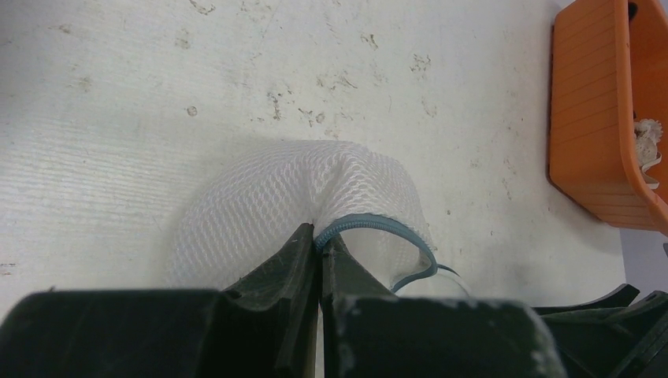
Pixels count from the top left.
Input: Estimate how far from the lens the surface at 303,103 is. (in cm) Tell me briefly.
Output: In this image, the depth of the surface at 303,103 is roughly 27.1 centimeters.
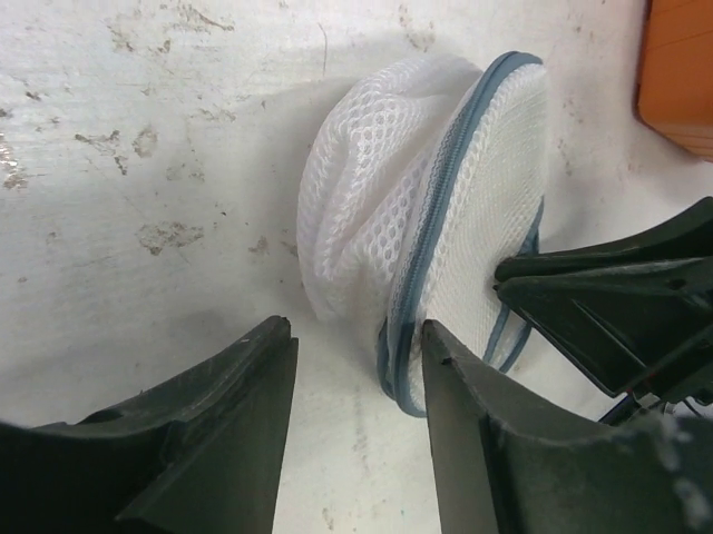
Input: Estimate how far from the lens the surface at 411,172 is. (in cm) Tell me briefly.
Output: In this image, the depth of the surface at 411,172 is roughly 16.2 centimeters.
